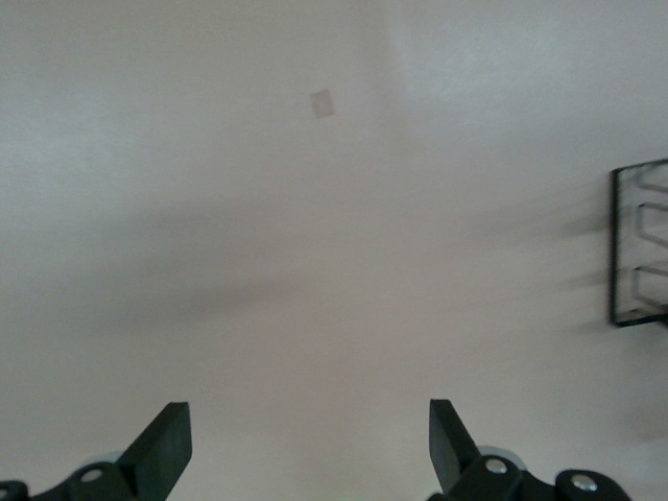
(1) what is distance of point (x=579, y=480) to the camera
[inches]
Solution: 3.8
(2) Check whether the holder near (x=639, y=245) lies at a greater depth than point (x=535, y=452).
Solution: nope
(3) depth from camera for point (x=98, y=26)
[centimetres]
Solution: 44.1
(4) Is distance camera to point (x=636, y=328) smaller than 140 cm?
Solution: yep
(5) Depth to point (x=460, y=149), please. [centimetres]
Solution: 49.8
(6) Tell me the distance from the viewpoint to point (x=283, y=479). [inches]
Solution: 24.6
